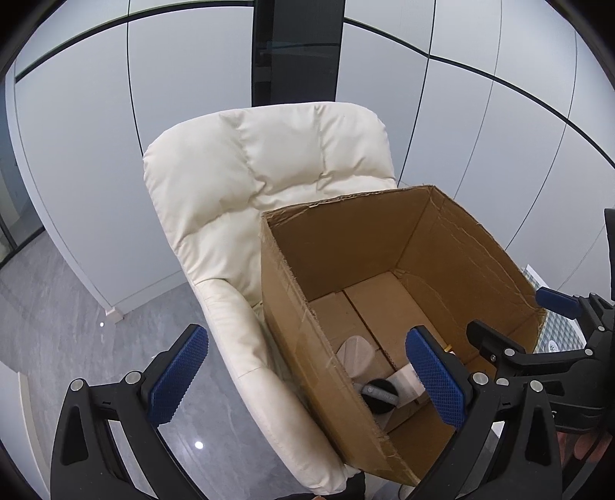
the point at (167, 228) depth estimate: 30.2 centimeters
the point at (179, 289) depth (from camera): 94.2 centimeters
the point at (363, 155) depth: 47.8 centimeters
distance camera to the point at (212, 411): 61.6 centimeters
